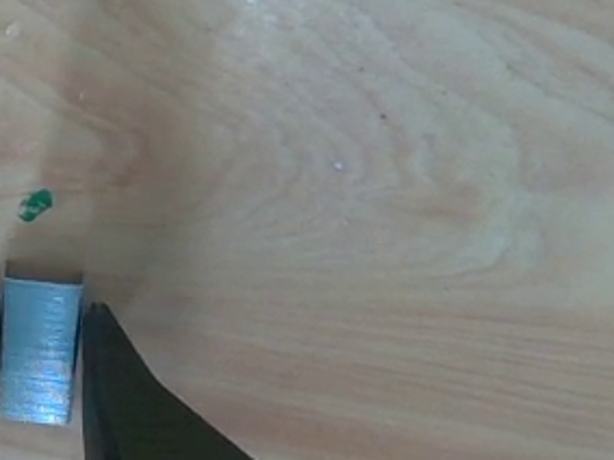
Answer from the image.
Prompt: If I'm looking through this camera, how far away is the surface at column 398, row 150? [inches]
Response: 5.7 in.

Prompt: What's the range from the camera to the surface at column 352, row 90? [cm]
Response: 13.9 cm.

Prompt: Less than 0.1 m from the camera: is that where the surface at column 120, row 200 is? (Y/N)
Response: N.

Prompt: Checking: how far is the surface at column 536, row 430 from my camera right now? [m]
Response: 0.172 m.

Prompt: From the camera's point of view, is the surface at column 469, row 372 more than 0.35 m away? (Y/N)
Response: N.

